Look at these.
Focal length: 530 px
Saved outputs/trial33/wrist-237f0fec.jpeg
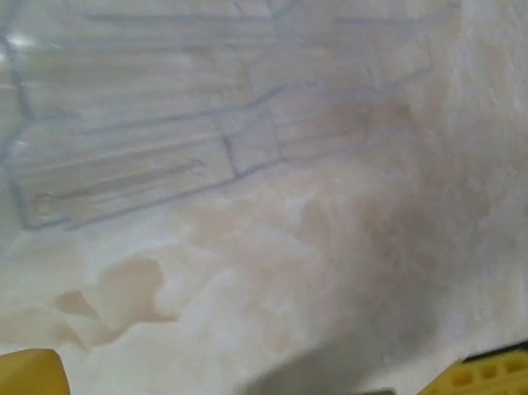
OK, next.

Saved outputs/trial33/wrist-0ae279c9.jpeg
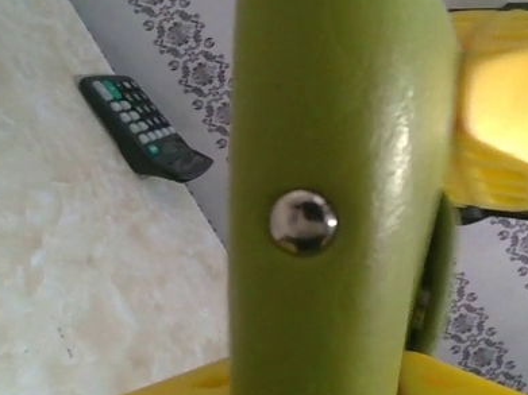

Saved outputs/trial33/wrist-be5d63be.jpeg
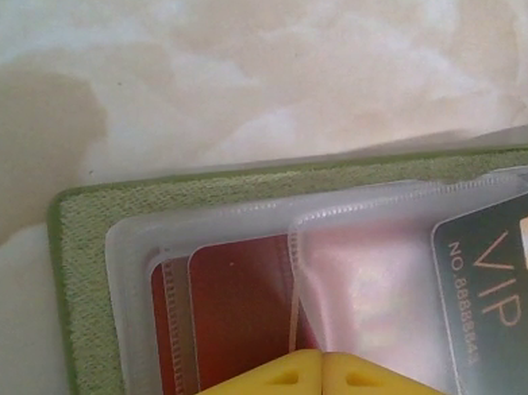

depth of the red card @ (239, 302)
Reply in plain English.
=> Somewhere near 9 cm.
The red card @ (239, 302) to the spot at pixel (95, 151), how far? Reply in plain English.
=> It comes to 3 cm.
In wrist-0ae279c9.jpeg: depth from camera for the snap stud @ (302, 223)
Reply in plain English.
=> I'd say 5 cm.
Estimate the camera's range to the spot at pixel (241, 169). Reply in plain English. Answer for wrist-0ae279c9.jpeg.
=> Roughly 5 cm from the viewpoint.
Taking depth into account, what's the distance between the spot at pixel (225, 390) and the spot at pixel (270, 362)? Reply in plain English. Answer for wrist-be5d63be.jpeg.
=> I get 1 cm.
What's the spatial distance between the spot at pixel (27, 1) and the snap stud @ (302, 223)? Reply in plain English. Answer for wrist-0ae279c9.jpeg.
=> It comes to 57 cm.
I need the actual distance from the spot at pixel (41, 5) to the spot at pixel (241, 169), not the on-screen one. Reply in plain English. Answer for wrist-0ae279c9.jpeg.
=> Somewhere around 58 cm.
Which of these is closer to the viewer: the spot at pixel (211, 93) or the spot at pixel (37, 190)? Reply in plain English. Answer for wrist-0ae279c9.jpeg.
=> The nearer one is the spot at pixel (37, 190).
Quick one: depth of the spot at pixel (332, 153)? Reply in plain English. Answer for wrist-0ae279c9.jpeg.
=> Approximately 5 cm.
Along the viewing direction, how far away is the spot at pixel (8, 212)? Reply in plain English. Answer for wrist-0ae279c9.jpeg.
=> Maybe 36 cm.
